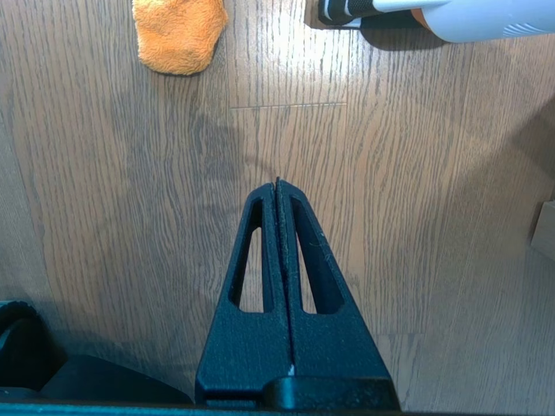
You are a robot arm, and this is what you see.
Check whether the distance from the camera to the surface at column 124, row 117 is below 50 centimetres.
Yes
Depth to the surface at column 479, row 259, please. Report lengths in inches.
17.8 inches
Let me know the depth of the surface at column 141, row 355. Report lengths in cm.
48.9 centimetres
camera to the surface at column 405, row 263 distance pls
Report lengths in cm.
45.2 centimetres
